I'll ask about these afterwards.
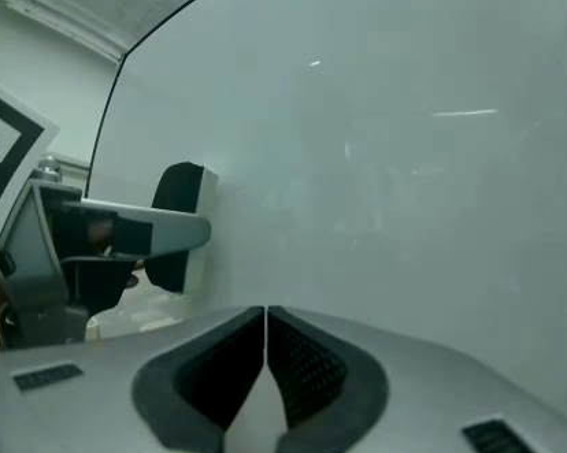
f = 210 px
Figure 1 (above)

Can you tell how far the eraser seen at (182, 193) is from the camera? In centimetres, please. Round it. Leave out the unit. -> 16
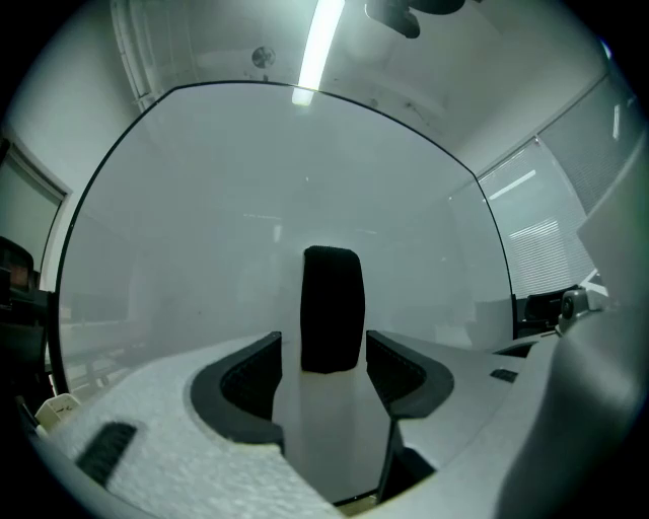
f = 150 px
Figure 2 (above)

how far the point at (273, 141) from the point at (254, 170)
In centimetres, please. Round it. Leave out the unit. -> 7
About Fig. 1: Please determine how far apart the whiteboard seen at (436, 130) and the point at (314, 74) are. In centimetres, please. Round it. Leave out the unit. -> 11
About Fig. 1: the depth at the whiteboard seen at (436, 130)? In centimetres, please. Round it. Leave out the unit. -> 12
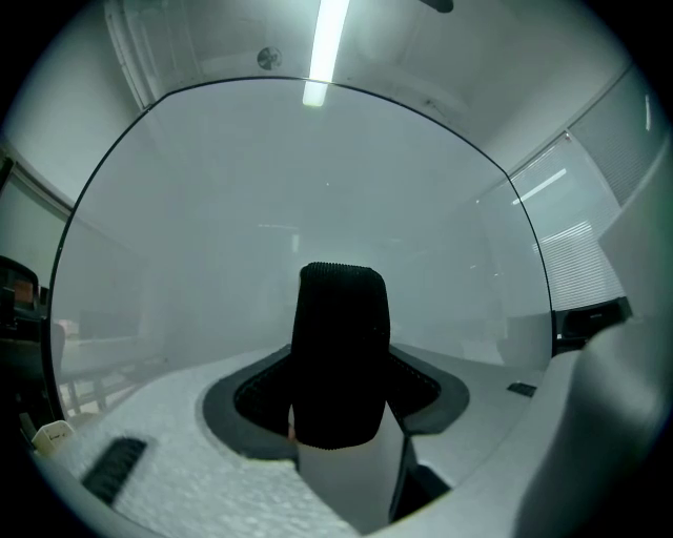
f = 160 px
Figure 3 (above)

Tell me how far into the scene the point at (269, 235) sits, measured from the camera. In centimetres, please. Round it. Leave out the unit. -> 11
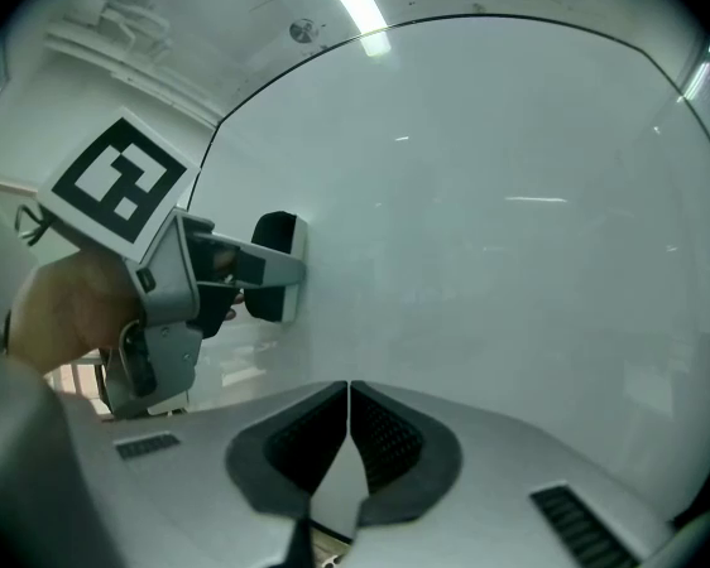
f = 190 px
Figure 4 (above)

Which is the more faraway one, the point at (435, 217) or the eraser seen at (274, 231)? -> eraser seen at (274, 231)
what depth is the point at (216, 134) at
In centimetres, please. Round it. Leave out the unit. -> 41
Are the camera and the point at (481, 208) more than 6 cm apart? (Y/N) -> Y
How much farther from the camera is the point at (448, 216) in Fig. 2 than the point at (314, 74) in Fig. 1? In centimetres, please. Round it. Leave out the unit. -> 10
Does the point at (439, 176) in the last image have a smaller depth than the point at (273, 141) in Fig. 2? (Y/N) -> Y
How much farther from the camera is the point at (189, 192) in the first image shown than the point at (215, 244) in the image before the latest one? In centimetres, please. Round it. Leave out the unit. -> 6
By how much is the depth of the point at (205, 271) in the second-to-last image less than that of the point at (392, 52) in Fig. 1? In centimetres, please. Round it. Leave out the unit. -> 4
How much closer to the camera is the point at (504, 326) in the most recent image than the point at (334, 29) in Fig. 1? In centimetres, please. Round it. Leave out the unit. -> 4
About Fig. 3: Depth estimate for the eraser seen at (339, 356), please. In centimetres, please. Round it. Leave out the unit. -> 9
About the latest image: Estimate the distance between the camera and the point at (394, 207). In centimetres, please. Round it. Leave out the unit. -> 16
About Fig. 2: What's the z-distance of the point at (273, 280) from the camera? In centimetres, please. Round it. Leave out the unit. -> 14
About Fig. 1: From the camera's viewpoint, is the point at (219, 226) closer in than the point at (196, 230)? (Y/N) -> N
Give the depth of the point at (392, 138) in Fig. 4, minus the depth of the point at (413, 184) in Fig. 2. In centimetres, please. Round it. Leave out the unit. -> -8
